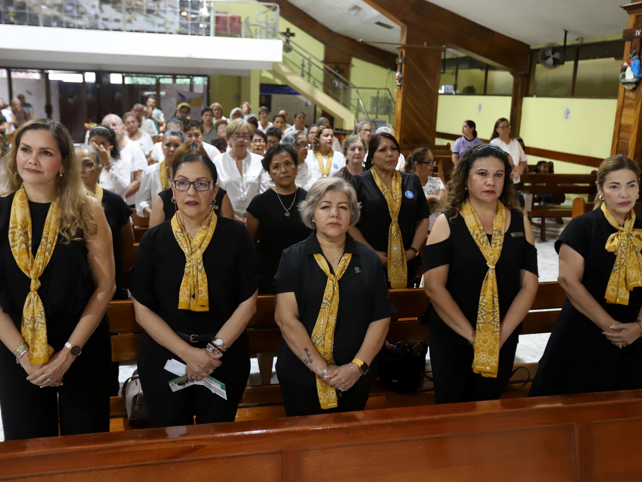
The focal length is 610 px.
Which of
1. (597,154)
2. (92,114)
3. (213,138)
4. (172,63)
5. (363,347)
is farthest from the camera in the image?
(92,114)

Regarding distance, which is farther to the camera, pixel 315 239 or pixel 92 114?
pixel 92 114

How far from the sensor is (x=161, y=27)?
43.8 feet

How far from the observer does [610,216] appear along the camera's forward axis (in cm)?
243

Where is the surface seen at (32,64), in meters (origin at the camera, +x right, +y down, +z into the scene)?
(-7.63, -4.66, 16.26)

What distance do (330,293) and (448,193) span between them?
714mm

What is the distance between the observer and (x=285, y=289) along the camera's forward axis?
7.18ft

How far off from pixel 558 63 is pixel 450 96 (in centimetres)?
606

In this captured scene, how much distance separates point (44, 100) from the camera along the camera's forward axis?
17266mm

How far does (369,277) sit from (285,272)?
305 millimetres

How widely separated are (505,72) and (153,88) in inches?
385

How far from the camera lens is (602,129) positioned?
36.5 feet

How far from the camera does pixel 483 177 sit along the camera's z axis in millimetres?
2371

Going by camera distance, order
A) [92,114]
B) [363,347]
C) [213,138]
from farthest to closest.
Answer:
1. [92,114]
2. [213,138]
3. [363,347]

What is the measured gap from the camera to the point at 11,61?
15.2m

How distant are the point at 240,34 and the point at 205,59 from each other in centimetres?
96

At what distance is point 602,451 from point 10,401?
6.25 ft

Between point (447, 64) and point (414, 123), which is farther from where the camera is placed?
point (447, 64)

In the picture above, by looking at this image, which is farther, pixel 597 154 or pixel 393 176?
pixel 597 154

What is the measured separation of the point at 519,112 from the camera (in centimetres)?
1406

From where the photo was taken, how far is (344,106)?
16.7m

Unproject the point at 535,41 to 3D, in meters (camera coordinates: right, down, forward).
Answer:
(4.71, -4.37, 13.25)

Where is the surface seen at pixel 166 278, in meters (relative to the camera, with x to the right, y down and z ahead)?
(-0.54, 0.13, 2.15)
